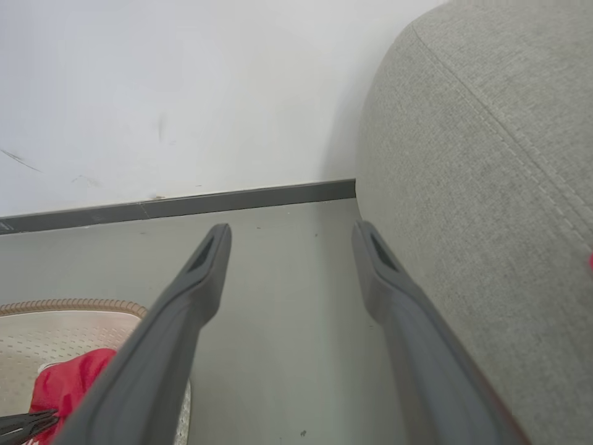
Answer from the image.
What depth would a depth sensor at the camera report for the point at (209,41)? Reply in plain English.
It's 344 millimetres away.
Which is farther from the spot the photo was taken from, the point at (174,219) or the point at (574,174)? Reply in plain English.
The point at (174,219) is further away.
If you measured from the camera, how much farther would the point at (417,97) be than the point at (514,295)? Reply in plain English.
88 millimetres behind.
